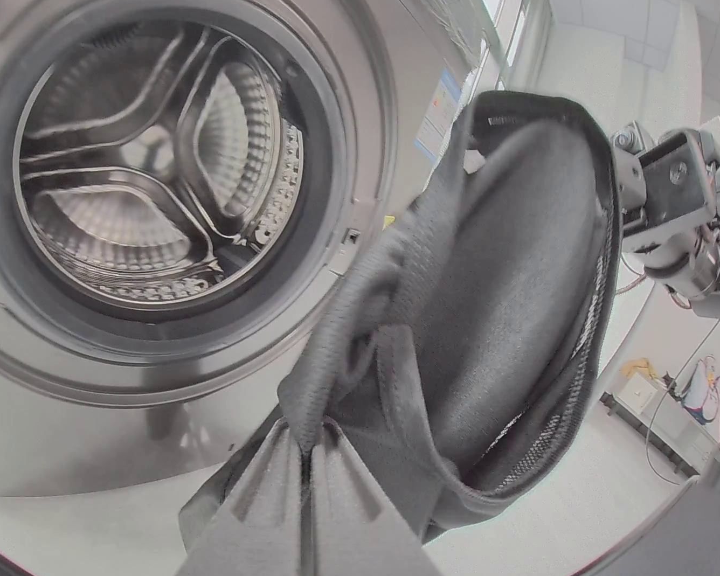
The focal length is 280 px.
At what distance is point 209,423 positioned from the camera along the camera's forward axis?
0.333 m

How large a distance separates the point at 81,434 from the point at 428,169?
549 millimetres

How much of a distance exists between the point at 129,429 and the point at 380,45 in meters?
0.502

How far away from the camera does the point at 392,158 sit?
1.013 feet

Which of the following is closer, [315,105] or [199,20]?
[199,20]

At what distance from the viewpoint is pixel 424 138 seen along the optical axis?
326 mm

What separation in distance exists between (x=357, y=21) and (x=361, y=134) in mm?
110

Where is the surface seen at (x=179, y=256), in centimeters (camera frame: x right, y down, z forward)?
(-35.1, -6.1, 47.2)

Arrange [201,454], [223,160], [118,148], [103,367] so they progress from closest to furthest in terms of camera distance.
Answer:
[103,367] → [118,148] → [201,454] → [223,160]

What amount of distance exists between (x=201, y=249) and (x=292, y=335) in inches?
11.82

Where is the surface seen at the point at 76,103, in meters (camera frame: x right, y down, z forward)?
(-0.388, -0.265, 0.214)

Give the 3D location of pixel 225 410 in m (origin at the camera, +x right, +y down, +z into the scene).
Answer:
(-0.180, 0.175, 0.341)

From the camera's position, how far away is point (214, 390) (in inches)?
11.89

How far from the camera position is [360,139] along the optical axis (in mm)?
268

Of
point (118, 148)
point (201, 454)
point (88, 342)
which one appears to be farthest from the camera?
point (201, 454)

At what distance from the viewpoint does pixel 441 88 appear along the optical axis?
299 mm

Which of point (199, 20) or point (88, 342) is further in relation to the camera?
point (88, 342)

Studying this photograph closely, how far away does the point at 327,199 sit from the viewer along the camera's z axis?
281mm

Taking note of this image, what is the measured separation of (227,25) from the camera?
0.440ft

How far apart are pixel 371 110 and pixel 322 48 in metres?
0.084

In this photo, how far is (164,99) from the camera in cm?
29.6

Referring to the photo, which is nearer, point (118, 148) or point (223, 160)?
point (118, 148)

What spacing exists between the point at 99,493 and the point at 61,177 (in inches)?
19.36
